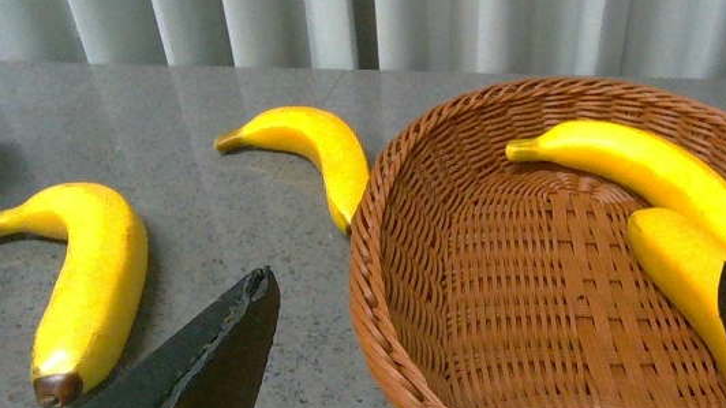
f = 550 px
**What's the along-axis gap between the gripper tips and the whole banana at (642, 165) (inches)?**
9.2 in

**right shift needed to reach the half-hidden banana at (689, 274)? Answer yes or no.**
yes

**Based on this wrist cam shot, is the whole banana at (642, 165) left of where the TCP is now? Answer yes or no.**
no

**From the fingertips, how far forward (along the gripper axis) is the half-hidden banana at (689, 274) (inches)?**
5.1 in

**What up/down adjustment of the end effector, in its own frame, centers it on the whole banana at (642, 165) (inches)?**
4.6 in down

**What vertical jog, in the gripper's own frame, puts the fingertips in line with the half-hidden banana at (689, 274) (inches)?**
4.6 in down

